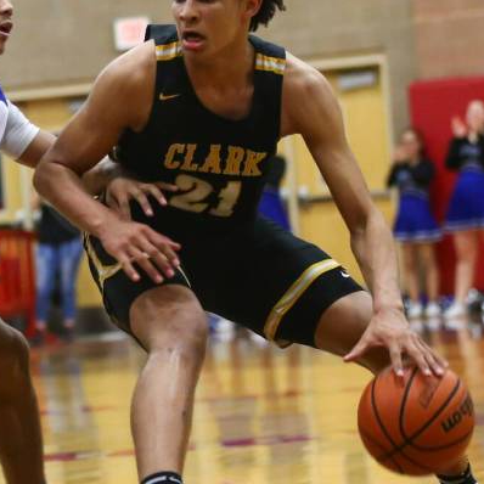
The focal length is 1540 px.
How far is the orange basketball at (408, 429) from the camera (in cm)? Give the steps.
Opposite edges: (356, 422), (475, 422)
Physical size ≈ 31.3 cm
Size in pixels = 475 - 356 = 119 px
Depth = focal length · physical size / size in pixels = 1540 · 31.3 / 119 = 405.1 cm
